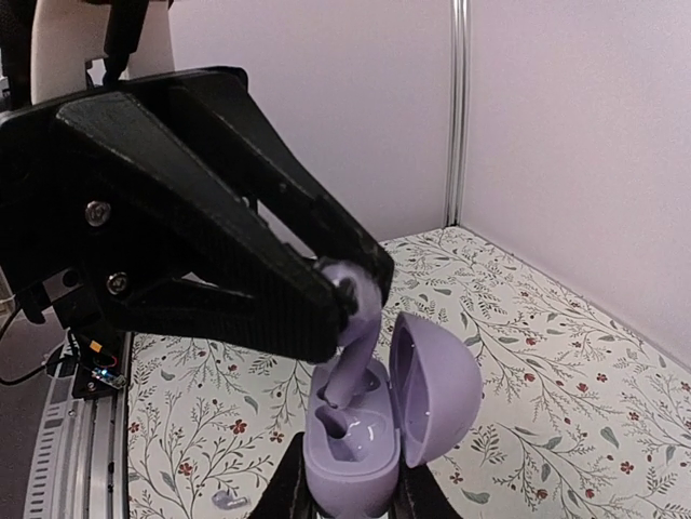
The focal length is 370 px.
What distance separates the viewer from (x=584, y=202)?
0.539m

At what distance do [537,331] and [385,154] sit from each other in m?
0.474

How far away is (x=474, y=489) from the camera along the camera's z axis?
0.284 m

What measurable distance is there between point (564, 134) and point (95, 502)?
0.837 meters

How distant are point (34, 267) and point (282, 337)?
3.00 inches

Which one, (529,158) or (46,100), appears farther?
(529,158)

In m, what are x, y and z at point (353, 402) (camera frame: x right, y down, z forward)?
(0.002, 0.033, 0.080)

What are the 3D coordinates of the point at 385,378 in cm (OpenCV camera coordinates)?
(1.0, 3.0, 8.7)

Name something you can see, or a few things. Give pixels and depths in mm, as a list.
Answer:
- lavender earbud (353, 362): 75 mm
- charging case (351, 460): 65 mm

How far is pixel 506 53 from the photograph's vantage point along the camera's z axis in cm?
60.7

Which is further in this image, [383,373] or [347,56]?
[347,56]

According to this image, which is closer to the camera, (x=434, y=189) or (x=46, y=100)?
(x=46, y=100)

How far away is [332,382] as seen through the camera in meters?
0.079

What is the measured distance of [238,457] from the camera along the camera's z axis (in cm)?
32.5

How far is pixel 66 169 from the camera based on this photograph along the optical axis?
6.6 centimetres

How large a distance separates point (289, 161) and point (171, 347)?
0.487 m

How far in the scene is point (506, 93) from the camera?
0.642m

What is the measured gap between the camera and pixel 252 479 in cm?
30.3
